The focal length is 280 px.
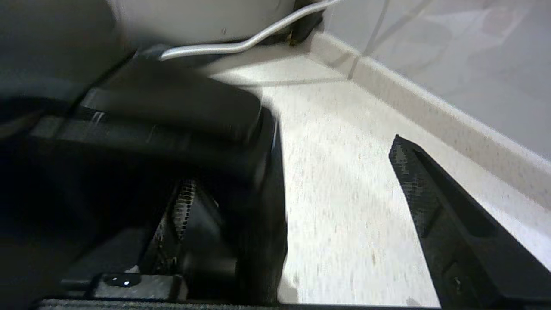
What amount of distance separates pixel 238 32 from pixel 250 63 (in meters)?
0.06

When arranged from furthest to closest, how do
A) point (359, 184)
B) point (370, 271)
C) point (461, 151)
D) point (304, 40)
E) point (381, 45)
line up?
1. point (304, 40)
2. point (381, 45)
3. point (461, 151)
4. point (359, 184)
5. point (370, 271)

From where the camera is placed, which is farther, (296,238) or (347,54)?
(347,54)

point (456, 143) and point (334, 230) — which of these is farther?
point (456, 143)

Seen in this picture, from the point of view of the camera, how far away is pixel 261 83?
1.427 ft

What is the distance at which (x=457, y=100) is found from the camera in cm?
40.3

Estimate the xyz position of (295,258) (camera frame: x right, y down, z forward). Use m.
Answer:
(0.016, 0.085, 0.234)

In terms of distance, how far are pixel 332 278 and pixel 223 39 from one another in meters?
0.40

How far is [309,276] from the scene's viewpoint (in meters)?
0.23

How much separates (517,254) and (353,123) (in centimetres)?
34.0

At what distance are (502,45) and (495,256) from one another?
40.1cm

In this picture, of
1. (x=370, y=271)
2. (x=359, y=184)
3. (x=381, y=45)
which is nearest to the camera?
(x=370, y=271)

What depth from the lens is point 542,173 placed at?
0.34m

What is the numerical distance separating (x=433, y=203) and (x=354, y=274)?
164 millimetres

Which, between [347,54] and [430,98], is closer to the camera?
[430,98]

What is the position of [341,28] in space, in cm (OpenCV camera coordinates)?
(11.6, -23.1, 49.0)

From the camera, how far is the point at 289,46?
1.811ft

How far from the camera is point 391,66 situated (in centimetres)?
45.7

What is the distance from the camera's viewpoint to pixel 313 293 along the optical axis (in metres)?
0.21

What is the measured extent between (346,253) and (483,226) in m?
0.18

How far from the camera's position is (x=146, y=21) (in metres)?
0.37

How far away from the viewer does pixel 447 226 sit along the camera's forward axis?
0.08 m

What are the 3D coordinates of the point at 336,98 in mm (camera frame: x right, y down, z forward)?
(97, -95, 442)
